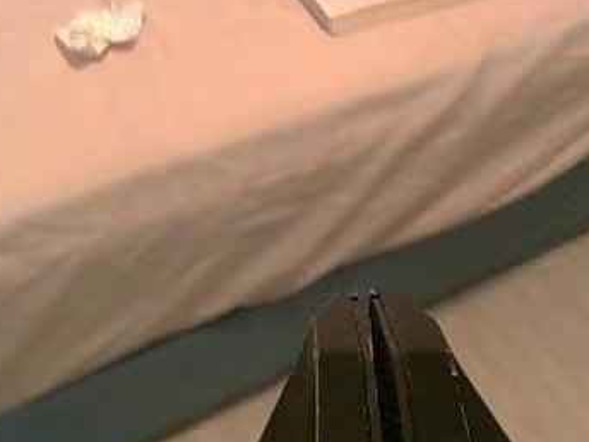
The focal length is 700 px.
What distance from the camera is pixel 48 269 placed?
0.476m

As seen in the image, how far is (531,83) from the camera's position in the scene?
64.6cm

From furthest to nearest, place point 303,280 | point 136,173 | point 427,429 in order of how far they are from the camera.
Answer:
point 303,280 > point 136,173 > point 427,429

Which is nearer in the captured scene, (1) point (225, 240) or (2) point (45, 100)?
(2) point (45, 100)

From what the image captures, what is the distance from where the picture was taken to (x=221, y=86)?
49.8 centimetres

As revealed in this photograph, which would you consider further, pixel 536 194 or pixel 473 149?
pixel 536 194

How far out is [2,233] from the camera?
1.444ft

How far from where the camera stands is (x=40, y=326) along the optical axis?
511 mm

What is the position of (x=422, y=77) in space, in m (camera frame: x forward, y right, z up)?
(0.577, 0.106, 0.119)

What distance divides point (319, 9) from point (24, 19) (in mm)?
220

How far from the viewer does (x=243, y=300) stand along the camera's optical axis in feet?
2.040

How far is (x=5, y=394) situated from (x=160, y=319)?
13.0 cm

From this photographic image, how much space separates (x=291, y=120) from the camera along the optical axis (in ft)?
1.713

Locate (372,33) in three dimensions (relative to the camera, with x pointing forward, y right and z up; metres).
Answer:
(0.551, 0.062, 0.148)

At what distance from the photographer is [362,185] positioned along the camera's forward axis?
61.0cm

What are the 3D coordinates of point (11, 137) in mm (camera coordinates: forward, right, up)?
(453, -183, 54)

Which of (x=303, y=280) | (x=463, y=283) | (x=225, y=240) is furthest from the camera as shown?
(x=463, y=283)

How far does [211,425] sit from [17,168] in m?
0.453

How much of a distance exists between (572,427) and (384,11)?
0.561 meters

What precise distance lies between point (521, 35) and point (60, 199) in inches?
16.46

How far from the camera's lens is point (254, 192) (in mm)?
547

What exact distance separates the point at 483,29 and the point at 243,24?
0.686 feet

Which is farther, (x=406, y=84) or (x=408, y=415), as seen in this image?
(x=406, y=84)
